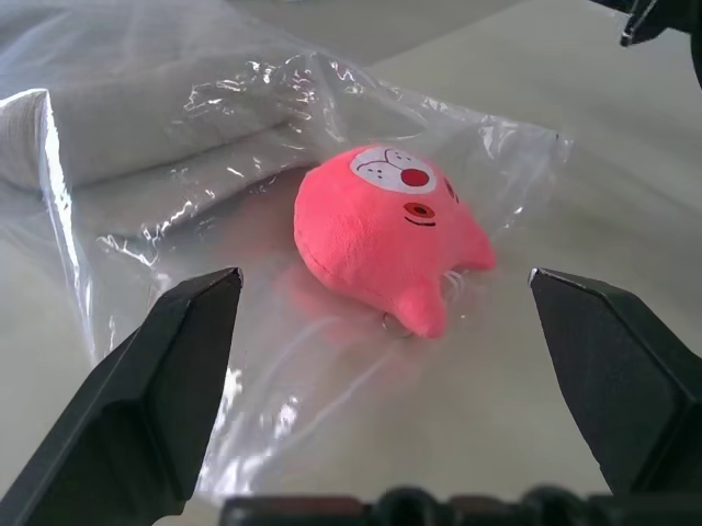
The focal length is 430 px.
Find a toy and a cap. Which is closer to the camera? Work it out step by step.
Toy: pixel (385, 237), depth ≈ 16.9 cm
Cap: pixel (133, 121), depth ≈ 19.1 cm
Depths: 16.9 < 19.1
Closer: toy
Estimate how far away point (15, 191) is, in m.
0.18
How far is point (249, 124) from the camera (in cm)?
22.0
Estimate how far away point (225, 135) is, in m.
0.21
